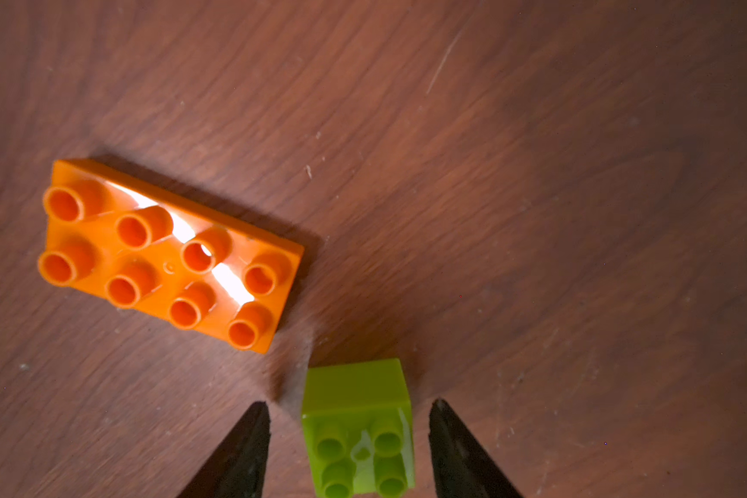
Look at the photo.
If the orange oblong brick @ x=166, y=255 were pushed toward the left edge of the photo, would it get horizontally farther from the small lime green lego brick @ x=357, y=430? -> yes
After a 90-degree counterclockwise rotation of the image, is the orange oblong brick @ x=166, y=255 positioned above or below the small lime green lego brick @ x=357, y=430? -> below
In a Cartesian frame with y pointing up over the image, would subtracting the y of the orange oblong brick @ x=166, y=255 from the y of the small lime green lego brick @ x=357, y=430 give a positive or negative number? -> negative
